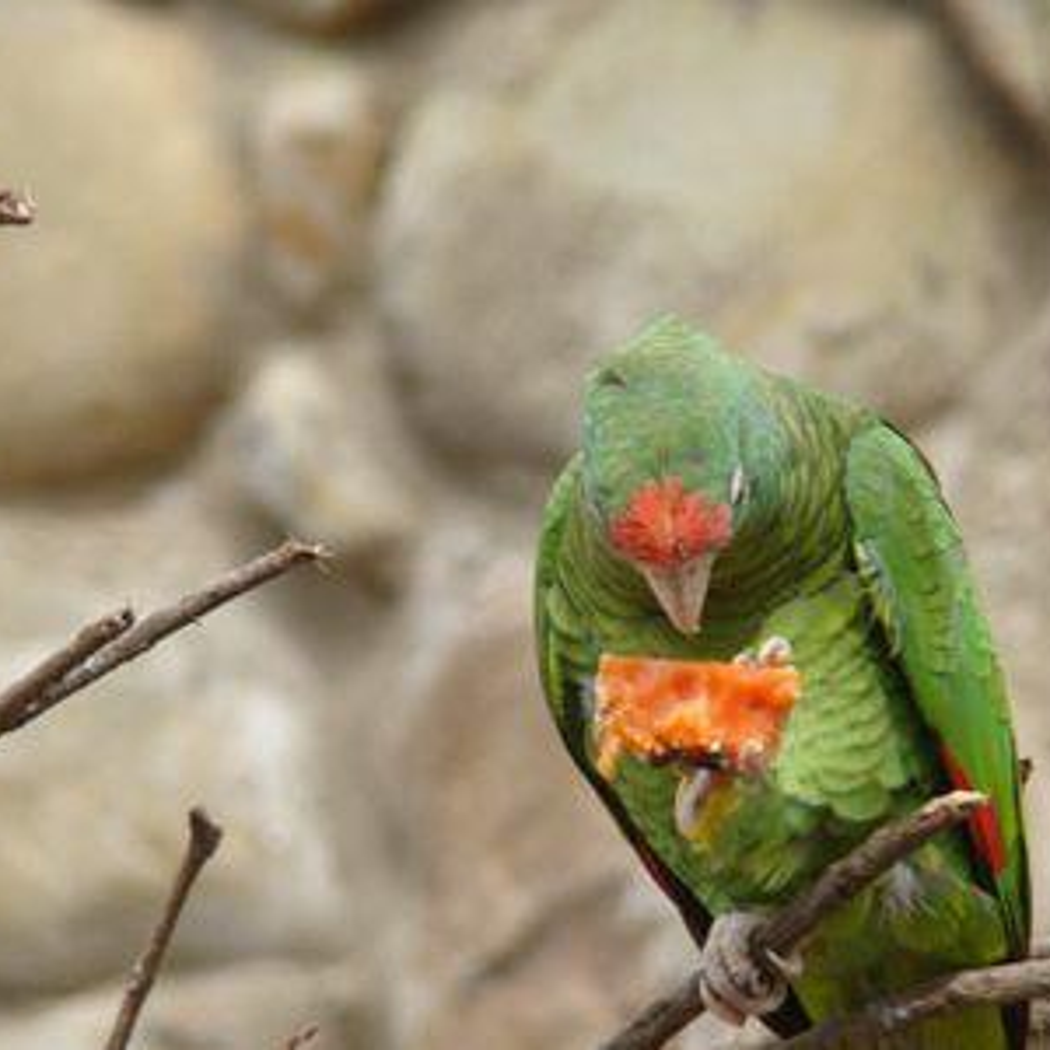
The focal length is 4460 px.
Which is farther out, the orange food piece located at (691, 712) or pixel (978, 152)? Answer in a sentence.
Between the orange food piece located at (691, 712) and pixel (978, 152), the greater distance from the camera belongs to pixel (978, 152).
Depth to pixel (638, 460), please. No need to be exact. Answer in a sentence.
The z-distance from the camera to pixel (638, 460) is 142cm.
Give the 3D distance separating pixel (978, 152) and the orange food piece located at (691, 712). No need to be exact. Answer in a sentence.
The vector from pixel (978, 152) to the orange food piece located at (691, 712) has a length of 57cm.
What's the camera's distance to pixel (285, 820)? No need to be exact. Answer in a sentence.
Pixel (285, 820) lies at roughly 200cm from the camera.
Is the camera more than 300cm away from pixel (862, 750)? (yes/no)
no
